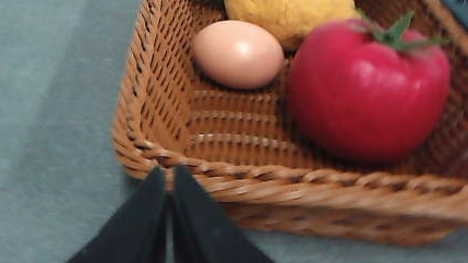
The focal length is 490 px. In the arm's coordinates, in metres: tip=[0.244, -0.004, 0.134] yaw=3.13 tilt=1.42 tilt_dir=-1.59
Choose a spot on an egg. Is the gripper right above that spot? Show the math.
Egg: pixel (238, 55)
Where the gripper would land: below the image
Gap right in the image ≈ 0.045 m
Gap up in the image ≈ 0.178 m
Image right, in the arm's axes = (cos(yaw), sin(yaw)) = (cos(3.13), sin(3.13)) = (-1.000, 0.012)
Image up, in the arm's axes = (-sin(yaw), cos(yaw)) = (-0.012, -1.000)
Move = gap right · image right + gap up · image up = 0.045 · (-1.000, 0.012) + 0.178 · (-0.012, -1.000) = (-0.047, -0.177) m
Goal = tip + move = (0.244, -0.004) + (-0.047, -0.177) = (0.197, -0.181) m
Distance to move = √((-0.047)² + (-0.177)²) = 0.183 m
Lined up (within 0.02 m)? 0.183 ≥ 0.02, so no
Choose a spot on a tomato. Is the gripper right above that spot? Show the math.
Tomato: pixel (369, 87)
Where the gripper would land: below the image
Gap right in the image ≈ 0.096 m
Gap up in the image ≈ 0.106 m
Image right, in the arm's axes = (cos(yaw), sin(yaw)) = (cos(3.13), sin(3.13)) = (-1.000, 0.012)
Image up, in the arm's axes = (-sin(yaw), cos(yaw)) = (-0.012, -1.000)
Move = gap right · image right + gap up · image up = 0.096 · (-1.000, 0.012) + 0.106 · (-0.012, -1.000) = (-0.097, -0.105) m
Goal = tip + move = (0.244, -0.004) + (-0.097, -0.105) = (0.147, -0.109) m
Distance to move = √((-0.097)² + (-0.105)²) = 0.143 m
Lined up (within 0.02 m)? 0.143 ≥ 0.02, so no
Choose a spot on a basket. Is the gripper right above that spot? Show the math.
Basket: pixel (235, 138)
Where the gripper would land: below the image
Gap right in the image ≈ 0.043 m
Gap up in the image ≈ 0.140 m
Image right, in the arm's axes = (cos(yaw), sin(yaw)) = (cos(3.13), sin(3.13)) = (-1.000, 0.012)
Image up, in the arm's axes = (-sin(yaw), cos(yaw)) = (-0.012, -1.000)
Move = gap right · image right + gap up · image up = 0.043 · (-1.000, 0.012) + 0.140 · (-0.012, -1.000) = (-0.045, -0.139) m
Goal = tip + move = (0.244, -0.004) + (-0.045, -0.139) = (0.199, -0.143) m
Distance to move = √((-0.045)² + (-0.139)²) = 0.146 m
Lined up (within 0.02 m)? 0.146 ≥ 0.02, so no
